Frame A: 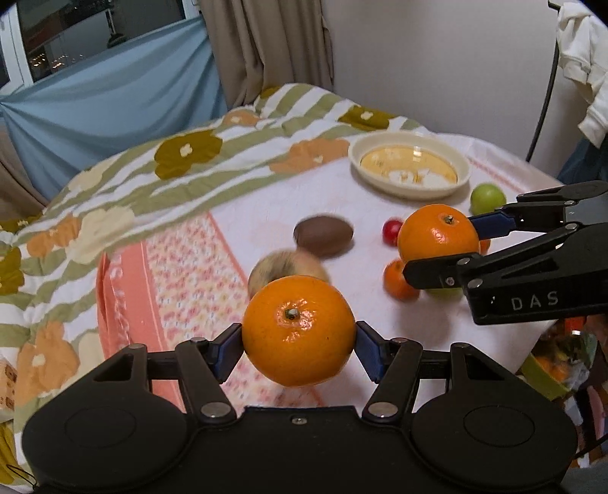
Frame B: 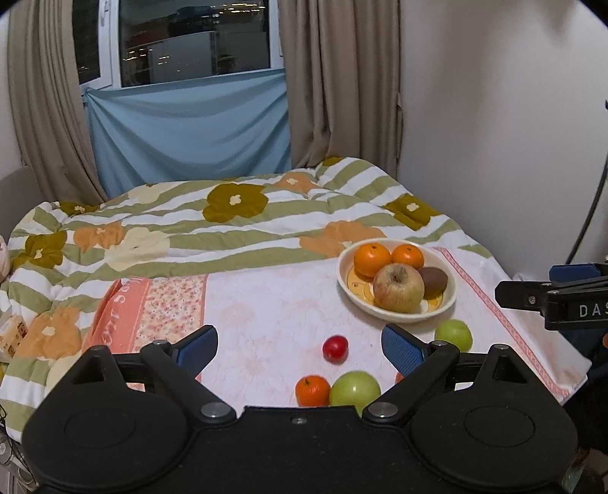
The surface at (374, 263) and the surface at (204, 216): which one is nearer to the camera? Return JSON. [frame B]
{"result": "surface at (374, 263)"}
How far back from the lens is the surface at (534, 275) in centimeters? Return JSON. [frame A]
{"result_cm": 7.9}
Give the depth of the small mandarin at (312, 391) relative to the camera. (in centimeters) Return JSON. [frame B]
{"result_cm": 27.3}
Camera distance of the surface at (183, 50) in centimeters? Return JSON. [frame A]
{"result_cm": 103.9}
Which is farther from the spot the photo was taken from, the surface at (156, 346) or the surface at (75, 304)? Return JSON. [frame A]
{"result": "surface at (75, 304)"}
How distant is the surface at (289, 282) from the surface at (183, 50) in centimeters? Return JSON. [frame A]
{"result_cm": 153.5}
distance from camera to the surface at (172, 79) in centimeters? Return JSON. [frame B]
{"result_cm": 118.3}
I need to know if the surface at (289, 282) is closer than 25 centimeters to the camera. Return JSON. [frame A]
{"result": true}
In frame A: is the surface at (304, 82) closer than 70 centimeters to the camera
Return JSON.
{"result": false}
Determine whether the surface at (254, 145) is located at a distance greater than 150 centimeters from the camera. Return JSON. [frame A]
{"result": false}
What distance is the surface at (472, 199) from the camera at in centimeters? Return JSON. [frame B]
{"result_cm": 104.2}
